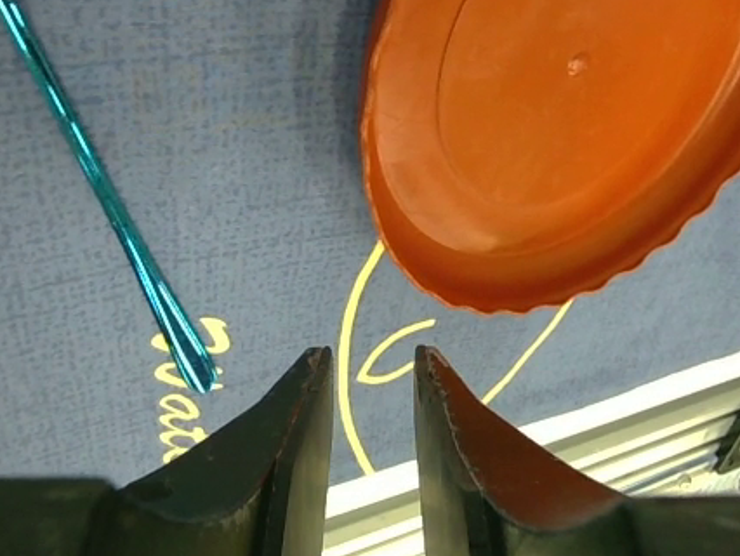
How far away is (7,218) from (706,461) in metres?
0.512

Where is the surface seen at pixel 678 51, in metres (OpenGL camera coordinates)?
(0.106, 0.078, -0.232)

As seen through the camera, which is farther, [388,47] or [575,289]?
[575,289]

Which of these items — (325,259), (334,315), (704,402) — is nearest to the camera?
(325,259)

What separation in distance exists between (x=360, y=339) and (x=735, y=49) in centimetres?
17.2

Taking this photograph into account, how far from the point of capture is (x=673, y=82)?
241 millimetres

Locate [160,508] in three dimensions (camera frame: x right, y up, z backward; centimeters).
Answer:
(-2.1, -2.3, -6.6)

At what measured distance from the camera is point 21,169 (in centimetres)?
16.6

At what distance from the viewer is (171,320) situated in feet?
0.711

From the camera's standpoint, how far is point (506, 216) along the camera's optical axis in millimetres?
244

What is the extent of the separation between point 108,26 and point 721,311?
33.9 cm

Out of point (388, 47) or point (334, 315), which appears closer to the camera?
point (388, 47)

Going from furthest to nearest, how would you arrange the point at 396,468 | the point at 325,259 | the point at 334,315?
the point at 396,468
the point at 334,315
the point at 325,259

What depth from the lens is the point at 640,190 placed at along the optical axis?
26.4 centimetres

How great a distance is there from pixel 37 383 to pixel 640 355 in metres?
0.289

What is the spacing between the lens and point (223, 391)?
24.6 centimetres

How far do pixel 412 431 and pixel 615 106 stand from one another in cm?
16.6

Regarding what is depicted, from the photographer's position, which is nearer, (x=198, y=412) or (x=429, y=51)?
(x=429, y=51)

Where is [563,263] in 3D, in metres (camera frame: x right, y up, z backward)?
(0.075, 0.006, -0.262)

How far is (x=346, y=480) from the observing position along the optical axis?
0.314 metres

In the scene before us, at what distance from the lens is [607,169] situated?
0.832ft

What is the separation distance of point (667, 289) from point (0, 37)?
30.0 centimetres

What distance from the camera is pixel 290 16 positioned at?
171mm
